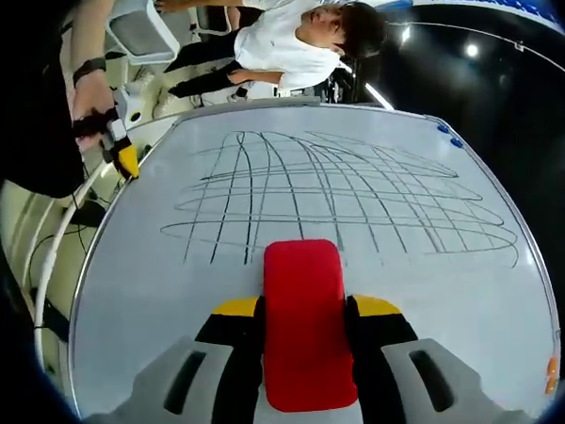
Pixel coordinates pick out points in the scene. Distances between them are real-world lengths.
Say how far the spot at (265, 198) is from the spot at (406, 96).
328.5 centimetres

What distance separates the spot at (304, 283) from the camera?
11.5 centimetres

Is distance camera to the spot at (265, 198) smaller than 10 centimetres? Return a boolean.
False

